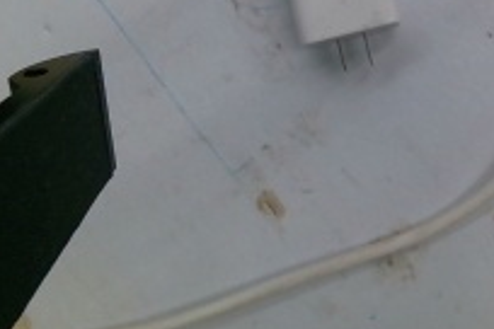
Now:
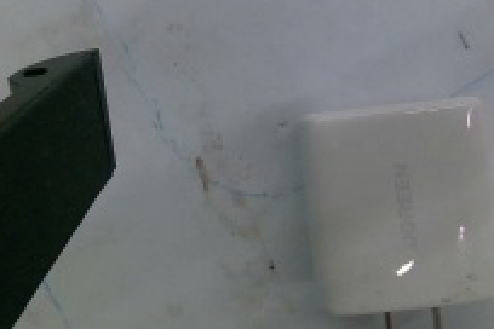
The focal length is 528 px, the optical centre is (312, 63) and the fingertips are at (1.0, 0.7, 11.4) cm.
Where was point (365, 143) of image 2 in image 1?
out of view
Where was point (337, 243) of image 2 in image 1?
[304, 6]
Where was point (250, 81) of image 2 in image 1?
out of view
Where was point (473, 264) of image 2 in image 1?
[377, 5]
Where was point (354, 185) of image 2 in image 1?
out of view
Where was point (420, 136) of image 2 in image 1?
out of view
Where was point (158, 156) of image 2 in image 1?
out of view
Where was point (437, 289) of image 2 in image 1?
[359, 20]
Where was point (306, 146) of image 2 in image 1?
out of view
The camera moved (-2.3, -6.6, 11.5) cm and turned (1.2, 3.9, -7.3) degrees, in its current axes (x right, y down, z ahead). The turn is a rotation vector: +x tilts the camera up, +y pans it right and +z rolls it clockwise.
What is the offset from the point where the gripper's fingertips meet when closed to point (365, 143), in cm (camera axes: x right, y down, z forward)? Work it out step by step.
In image 1: out of view, so can't triangulate
Estimated depth ≈ 12.9 cm
Right of the camera = (x − centre x) × depth ÷ focal length = (365 − 312) × 12.9 ÷ 528 = 1.3 cm
Down from the camera = (y − centre y) × depth ÷ focal length = (143 − 63) × 12.9 ÷ 528 = 2.0 cm
From the fingertips = (right, down, depth) − fingertips = (1.3, 2.0, 12.9) − (1.0, 0.7, 11.4) = (0.3, 1.3, 1.5) cm
Between the fingers? maybe
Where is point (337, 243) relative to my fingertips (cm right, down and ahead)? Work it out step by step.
In image 1: (304, 6)
Lens distortion: small
Without the rotation = (304, 6) rotated by (-1.2, -3.9, 7.3) degrees = (275, 14)
Shift in y = 14 − 243 = -229 px
Pixels from centre = 14 − 63 = -49 px
Depth = (focal length × move down − pixels from centre × move ahead) ÷ shift = (528 × (-6.6) − (-49) × 11.5) ÷ (-229) = (-3484.8 − (-563.5)) ÷ (-229) = -2921.3 ÷ (-229) = 12.8 cm
Right of the camera = (x − centre x) × depth ÷ focal length = (337 − 312) × 12.8 ÷ 528 = 0.6 cm
Down from the camera = (y − centre y) × depth ÷ focal length = (243 − 63) × 12.8 ÷ 528 = 4.4 cm
From the fingertips = (right, down, depth) − fingertips = (0.6, 4.4, 12.8) − (1.0, 0.7, 11.4) = (-0.4, 3.7, 1.4) cm
Between the fingers? no
